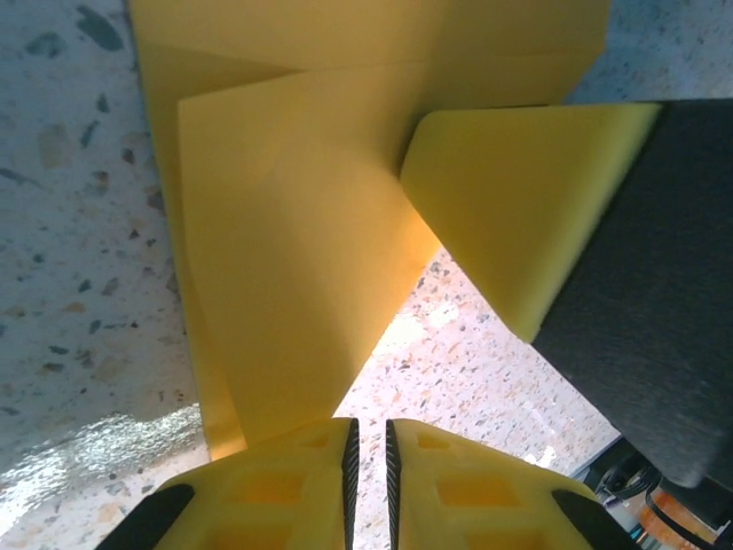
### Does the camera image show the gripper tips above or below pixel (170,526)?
above

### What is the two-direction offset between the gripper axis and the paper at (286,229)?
left: 0.6 inches / up: 1.8 inches

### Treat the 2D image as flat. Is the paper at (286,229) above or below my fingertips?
above

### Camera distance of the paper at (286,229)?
3.0 inches

